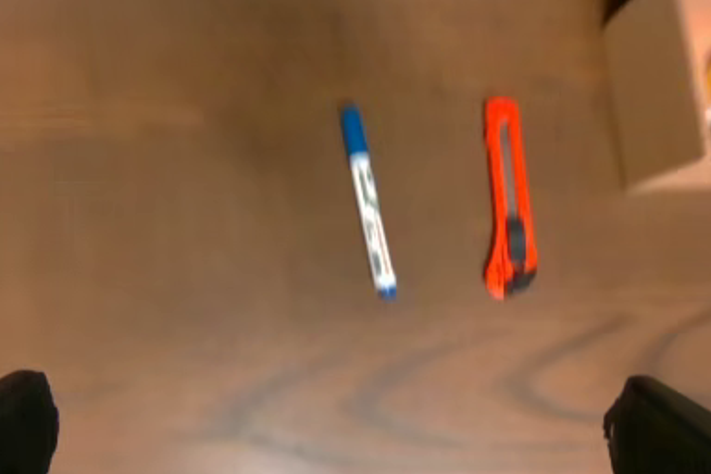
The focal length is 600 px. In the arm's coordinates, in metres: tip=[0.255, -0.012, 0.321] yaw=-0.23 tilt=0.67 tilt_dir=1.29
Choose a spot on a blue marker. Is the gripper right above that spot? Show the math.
Blue marker: pixel (352, 126)
Going straight down, the gripper lands at: (304, 340)
Offset right in the image ~ 0.033 m
Offset up in the image ~ 0.154 m
Image right, in the arm's axes = (cos(yaw), sin(yaw)) = (cos(-0.23), sin(-0.23)) = (0.974, -0.228)
Image up, in the arm's axes = (-sin(yaw), cos(yaw)) = (0.228, 0.974)
Move = offset right * image right + offset up * image up = 0.033 * (0.974, -0.228) + 0.154 * (0.228, 0.974) = (0.067, 0.142) m
Goal = tip + move = (0.255, -0.012) + (0.067, 0.142) = (0.322, 0.130) m
Length of the move = sqrt(0.067**2 + 0.142**2) = 0.157 m
Lined up (within 0.02 m)? 0.157 >= 0.02, so no
